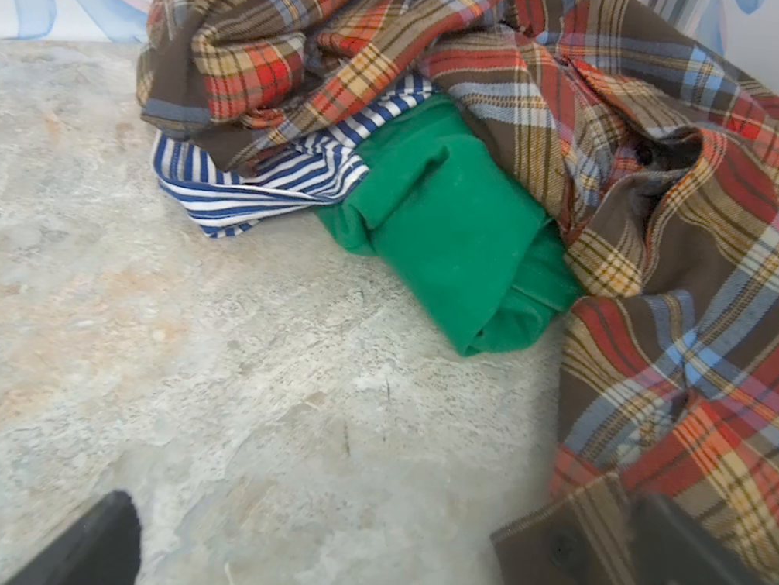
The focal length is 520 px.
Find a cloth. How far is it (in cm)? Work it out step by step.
Pixel: (437, 211)
Endpoints: (367, 140), (537, 339)
Size in the image = √((537 − 367)² + (339 − 140)²) = 262 px
Physical size ≈ 12.1 cm
Depth = focal length × physical size / size in the image = 520 × 12.1 / 262 = 24.0 cm
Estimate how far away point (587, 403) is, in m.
0.20
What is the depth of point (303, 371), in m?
0.24
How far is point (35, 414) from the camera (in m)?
0.21
